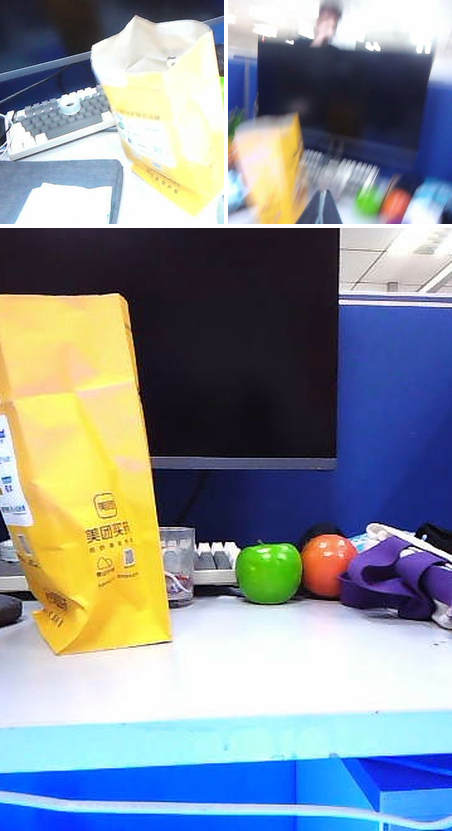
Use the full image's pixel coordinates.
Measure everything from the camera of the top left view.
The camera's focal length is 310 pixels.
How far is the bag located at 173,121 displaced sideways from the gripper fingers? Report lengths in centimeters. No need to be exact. Right by 5 centimeters.
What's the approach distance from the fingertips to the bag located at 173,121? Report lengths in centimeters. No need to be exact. ~23 centimeters.
